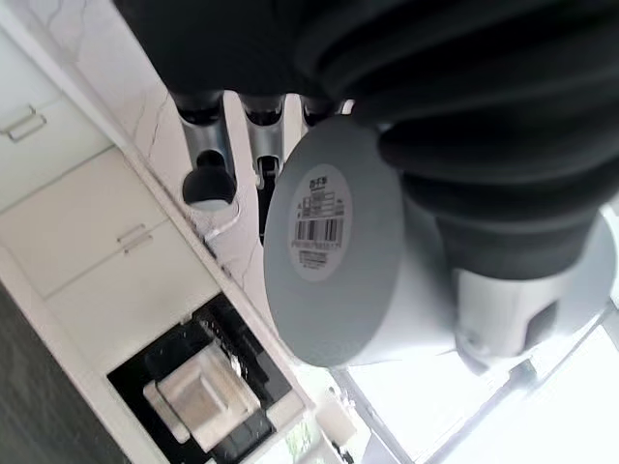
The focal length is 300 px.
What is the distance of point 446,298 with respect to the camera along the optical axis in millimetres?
76

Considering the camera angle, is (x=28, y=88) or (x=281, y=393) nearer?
(x=28, y=88)

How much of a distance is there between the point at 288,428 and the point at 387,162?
4.950 ft

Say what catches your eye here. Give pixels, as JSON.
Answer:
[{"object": "barcode label", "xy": [327, 237]}]

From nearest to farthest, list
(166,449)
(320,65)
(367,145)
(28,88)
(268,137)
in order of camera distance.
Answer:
(320,65), (367,145), (268,137), (28,88), (166,449)

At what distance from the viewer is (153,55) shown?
0.237 ft

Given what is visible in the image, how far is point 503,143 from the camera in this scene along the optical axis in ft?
0.160

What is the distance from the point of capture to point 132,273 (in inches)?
52.39

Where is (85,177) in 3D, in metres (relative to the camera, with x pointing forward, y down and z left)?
(1.338, -0.321, 1.011)

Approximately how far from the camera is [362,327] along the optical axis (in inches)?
3.23

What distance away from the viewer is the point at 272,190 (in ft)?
0.528

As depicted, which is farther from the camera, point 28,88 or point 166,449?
point 166,449

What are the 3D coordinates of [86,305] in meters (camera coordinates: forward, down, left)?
(1.280, 0.234, 0.962)

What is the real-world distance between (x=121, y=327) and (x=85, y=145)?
773 mm

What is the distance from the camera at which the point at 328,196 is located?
91 mm

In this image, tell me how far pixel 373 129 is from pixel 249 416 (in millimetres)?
1261

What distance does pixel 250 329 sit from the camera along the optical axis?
138.1cm

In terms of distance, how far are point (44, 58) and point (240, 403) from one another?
1235 millimetres
